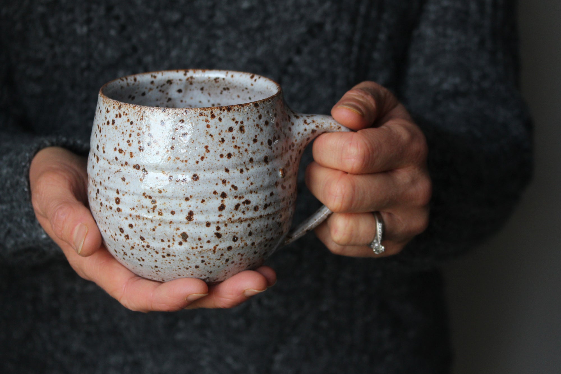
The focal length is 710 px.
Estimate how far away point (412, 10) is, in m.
0.467
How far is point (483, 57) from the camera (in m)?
0.462
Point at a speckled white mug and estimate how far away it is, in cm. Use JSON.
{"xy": [197, 171], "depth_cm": 29.1}
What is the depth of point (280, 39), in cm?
44.7
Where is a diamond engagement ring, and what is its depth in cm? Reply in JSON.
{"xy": [378, 234], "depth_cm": 35.0}
